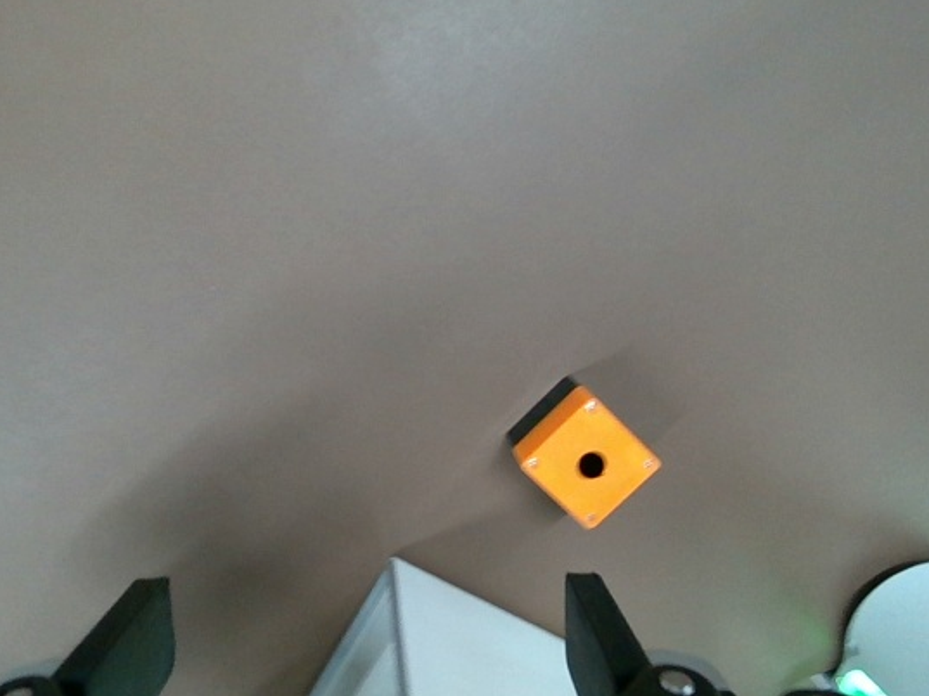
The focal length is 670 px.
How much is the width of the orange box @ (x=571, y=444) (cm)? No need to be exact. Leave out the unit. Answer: 10
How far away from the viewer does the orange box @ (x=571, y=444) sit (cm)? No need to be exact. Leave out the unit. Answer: 48
